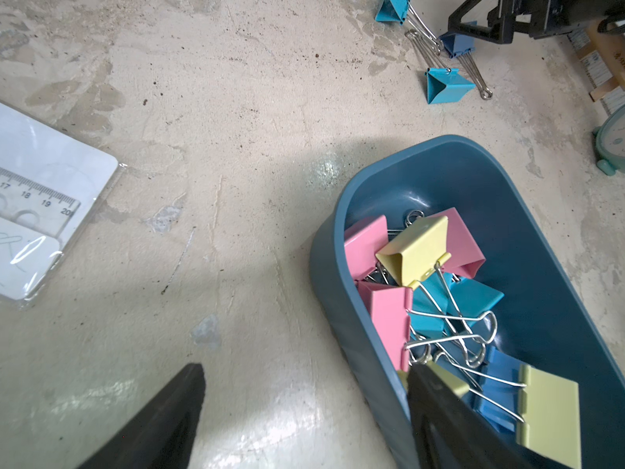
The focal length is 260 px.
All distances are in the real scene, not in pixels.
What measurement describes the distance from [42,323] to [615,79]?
75.9 cm

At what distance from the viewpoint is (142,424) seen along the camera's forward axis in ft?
0.216

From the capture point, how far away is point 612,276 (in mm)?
328

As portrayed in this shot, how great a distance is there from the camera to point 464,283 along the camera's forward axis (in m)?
0.209

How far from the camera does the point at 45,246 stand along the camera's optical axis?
0.425ft

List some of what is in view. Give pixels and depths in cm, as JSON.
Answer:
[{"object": "ruler", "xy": [10, 190], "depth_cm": 13.0}]

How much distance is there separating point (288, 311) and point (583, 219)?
409 mm

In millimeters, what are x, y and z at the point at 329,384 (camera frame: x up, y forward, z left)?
(-89, 169, -11)

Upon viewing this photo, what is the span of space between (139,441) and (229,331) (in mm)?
95

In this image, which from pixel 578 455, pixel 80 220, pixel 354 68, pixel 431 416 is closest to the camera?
pixel 431 416

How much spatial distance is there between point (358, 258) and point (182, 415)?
11.9 centimetres

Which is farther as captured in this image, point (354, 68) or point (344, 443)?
point (354, 68)

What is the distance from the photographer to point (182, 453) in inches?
3.22

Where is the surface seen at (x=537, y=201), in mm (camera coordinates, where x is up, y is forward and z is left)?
(37, 310, -268)

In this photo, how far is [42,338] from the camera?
12.6cm

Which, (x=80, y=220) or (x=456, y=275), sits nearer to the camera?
(x=80, y=220)

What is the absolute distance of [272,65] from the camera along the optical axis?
8.51 inches

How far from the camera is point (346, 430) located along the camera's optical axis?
0.543 ft
